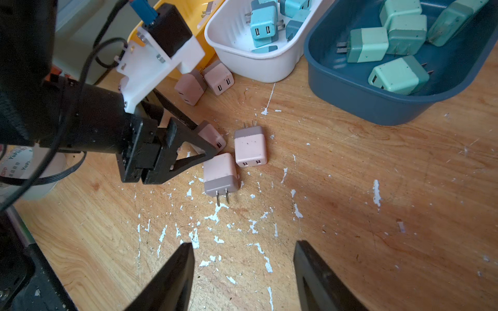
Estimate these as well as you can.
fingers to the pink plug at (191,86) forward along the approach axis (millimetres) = 246
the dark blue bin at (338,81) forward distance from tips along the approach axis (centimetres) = 15.0
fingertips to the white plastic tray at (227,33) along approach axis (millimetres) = 327
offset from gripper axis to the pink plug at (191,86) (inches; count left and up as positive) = [+3.6, +1.8]
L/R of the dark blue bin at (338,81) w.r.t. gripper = right
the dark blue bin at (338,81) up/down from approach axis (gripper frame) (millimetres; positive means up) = +65
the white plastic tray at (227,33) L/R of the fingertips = left
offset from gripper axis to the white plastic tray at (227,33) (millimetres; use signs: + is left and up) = [+34, +127]
